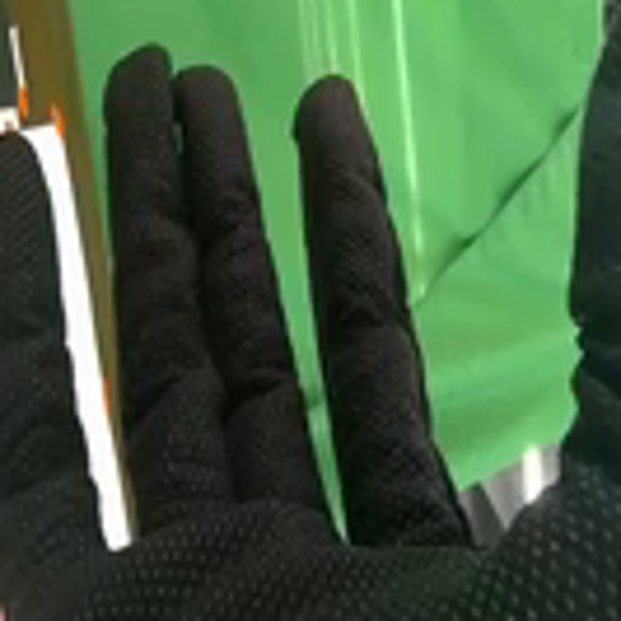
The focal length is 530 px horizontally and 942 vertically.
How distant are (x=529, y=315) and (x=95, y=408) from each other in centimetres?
124.2

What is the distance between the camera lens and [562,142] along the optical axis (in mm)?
1400

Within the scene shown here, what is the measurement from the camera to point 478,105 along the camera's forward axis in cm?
137.1

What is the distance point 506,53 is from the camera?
1.370 meters

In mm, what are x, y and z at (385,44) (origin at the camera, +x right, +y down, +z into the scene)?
(186, -379, 1334)

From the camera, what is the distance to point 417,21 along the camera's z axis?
1325 mm

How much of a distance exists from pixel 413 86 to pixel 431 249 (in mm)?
242

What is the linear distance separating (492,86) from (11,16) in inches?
48.87

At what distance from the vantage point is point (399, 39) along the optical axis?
4.386 ft

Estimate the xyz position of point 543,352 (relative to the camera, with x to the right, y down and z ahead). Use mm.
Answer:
(609, 60, 1442)

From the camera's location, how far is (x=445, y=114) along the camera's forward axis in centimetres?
136.1

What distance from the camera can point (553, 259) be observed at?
56.21 inches

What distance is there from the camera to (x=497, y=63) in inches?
53.97

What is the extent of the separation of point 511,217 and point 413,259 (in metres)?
0.260

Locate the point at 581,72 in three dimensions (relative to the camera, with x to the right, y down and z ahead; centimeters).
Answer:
(68.8, -34.4, 138.6)

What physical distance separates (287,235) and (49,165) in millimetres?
968

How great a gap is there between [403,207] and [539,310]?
1.281 feet

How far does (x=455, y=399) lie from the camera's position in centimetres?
142.3
